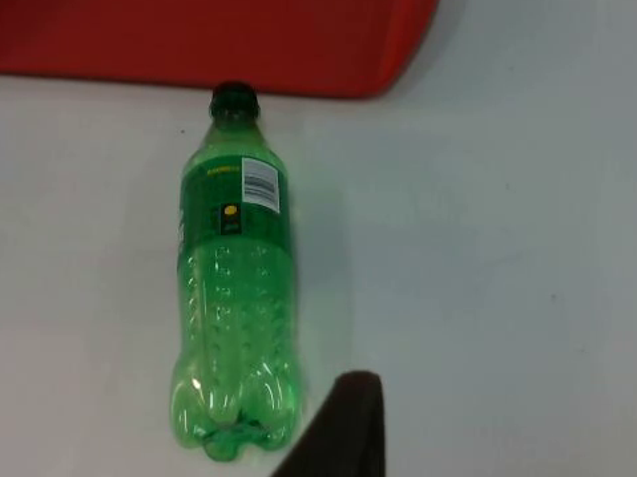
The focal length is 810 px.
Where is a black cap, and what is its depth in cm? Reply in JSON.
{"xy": [236, 98], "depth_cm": 51.7}
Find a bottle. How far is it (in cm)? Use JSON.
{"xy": [236, 380], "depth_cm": 38.8}
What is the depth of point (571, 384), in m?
0.43
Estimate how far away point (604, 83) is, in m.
0.58
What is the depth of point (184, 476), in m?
0.40
